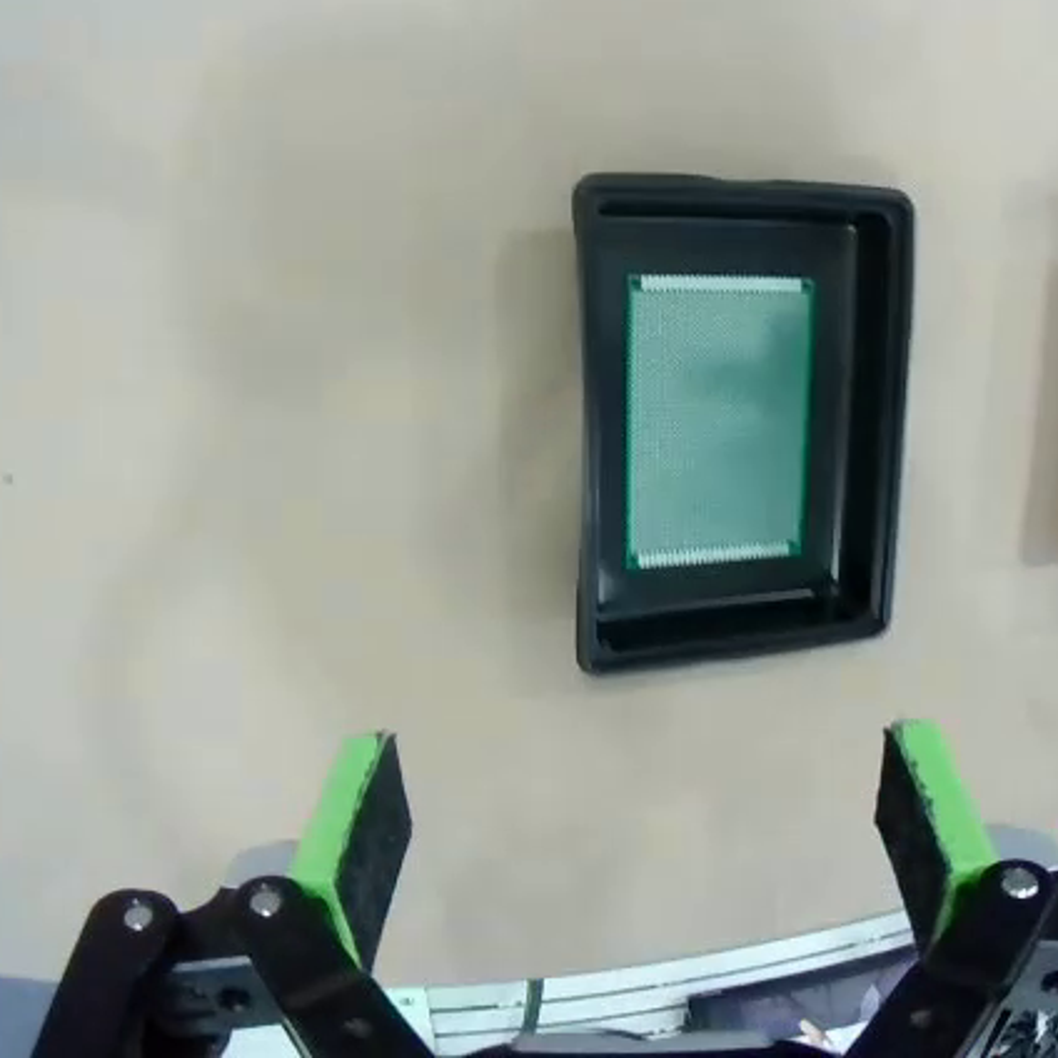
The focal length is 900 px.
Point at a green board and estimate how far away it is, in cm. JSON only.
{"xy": [719, 417], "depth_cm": 37.0}
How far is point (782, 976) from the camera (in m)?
0.653
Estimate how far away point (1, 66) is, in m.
0.256
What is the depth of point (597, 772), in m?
0.397
